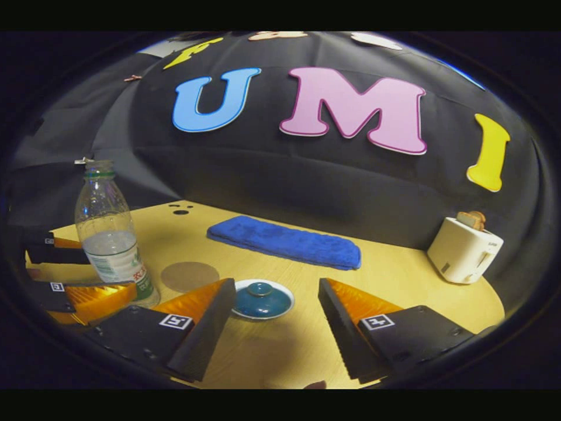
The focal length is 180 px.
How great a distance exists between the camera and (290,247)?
0.381 metres

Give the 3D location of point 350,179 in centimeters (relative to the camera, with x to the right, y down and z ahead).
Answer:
(18.8, -9.6, 44.2)

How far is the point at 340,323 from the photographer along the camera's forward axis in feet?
0.256

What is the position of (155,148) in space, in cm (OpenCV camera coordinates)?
(-53.8, -32.6, 56.5)

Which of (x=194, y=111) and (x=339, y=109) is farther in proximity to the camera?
(x=194, y=111)

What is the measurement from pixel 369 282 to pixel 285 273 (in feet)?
0.563

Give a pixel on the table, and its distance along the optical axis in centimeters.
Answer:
(401, 280), 29.2 centimeters

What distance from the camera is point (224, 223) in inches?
17.66

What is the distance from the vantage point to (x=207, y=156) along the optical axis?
1.760ft

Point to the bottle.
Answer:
[111, 234]

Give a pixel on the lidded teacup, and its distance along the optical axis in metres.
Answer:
[260, 298], 0.191 metres

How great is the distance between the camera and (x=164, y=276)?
0.226 metres

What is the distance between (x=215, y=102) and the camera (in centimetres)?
43.4

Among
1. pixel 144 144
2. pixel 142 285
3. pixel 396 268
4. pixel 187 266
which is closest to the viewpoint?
pixel 142 285

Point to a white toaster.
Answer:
(464, 248)

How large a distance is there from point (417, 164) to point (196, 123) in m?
0.711

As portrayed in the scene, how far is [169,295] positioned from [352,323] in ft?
0.797

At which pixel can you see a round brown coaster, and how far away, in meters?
(190,276), 0.247 meters

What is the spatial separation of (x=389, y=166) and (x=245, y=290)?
0.461 meters

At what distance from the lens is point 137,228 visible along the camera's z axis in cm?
37.7

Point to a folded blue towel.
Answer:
(284,241)

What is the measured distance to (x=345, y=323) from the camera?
7.3 centimetres
